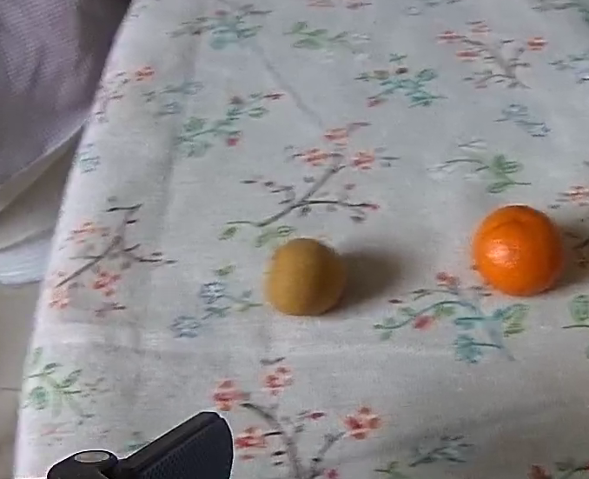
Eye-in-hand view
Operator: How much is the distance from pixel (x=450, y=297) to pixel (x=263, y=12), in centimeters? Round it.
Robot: approx. 22 cm
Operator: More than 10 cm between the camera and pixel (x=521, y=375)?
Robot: yep
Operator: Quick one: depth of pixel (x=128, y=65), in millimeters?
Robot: approx. 340 mm
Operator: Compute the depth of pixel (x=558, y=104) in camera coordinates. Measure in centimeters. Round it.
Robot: approx. 28 cm
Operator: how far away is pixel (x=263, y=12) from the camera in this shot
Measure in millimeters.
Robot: approx. 359 mm
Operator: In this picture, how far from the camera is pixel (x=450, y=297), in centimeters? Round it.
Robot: approx. 22 cm
